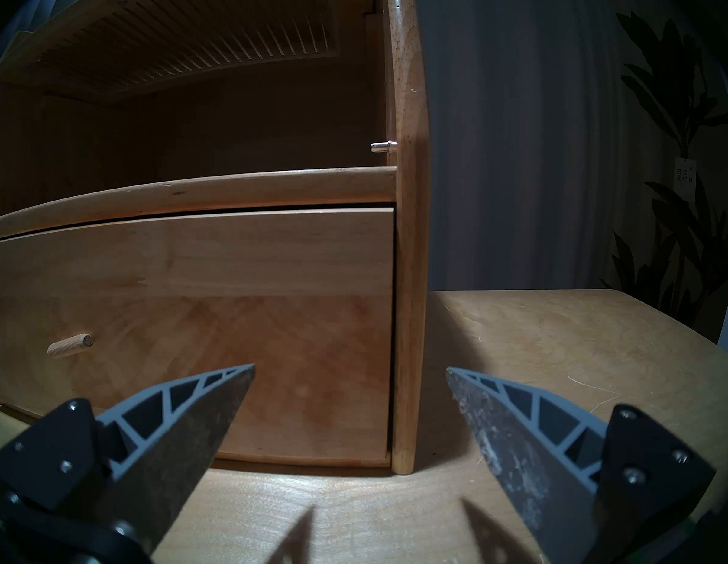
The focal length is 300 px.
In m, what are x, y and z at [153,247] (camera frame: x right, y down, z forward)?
(-0.096, -0.016, 0.124)

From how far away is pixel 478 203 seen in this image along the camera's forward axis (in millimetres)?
1002

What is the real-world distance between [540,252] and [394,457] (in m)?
1.115

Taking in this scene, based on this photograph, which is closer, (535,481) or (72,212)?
(535,481)

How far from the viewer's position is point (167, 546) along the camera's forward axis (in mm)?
111

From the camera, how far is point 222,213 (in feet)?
0.408

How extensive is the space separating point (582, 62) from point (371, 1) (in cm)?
118.6

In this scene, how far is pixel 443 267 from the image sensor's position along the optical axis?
1.059 metres

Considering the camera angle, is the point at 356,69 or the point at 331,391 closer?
the point at 331,391

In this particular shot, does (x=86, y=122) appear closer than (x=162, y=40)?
No

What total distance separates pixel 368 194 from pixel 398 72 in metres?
0.055

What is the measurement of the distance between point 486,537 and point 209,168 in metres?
0.560

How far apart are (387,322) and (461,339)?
0.220 metres

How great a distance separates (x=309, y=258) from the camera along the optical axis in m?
0.126

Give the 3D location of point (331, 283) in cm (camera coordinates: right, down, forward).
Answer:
(-1.4, 0.1, 13.0)

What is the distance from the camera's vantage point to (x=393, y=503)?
14.7cm

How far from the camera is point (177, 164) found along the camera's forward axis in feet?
1.492

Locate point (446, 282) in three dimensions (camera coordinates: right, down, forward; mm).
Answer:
(301, 3, 1078)

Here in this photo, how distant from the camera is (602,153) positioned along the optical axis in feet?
3.162

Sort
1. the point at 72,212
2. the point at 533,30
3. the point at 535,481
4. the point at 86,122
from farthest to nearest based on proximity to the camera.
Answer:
the point at 533,30 > the point at 86,122 > the point at 72,212 > the point at 535,481

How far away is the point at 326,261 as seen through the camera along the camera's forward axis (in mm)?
126

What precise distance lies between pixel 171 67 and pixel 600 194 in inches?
52.21

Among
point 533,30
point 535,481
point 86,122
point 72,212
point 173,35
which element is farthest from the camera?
point 533,30
